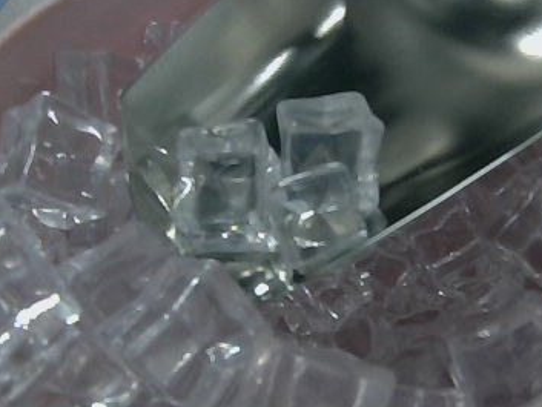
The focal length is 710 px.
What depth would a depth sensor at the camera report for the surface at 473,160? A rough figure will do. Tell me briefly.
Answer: 17 centimeters, roughly.
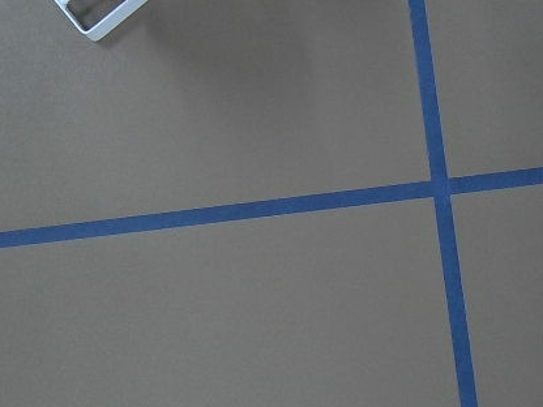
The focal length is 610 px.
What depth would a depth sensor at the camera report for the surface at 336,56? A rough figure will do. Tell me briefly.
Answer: 36 centimeters, roughly.
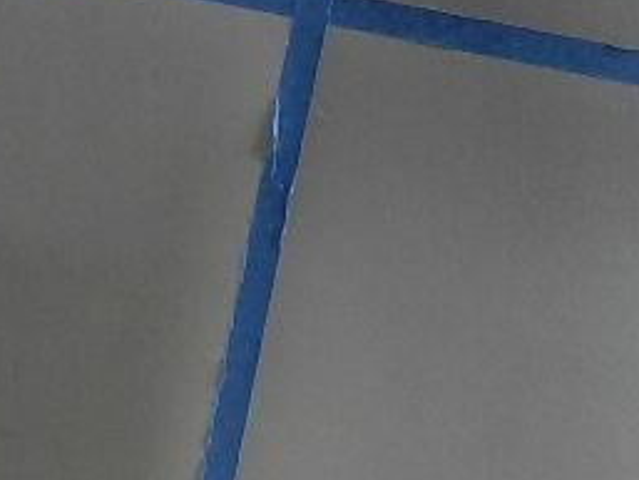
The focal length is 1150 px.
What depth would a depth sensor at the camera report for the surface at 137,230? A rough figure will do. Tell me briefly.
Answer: 34 centimeters, roughly.
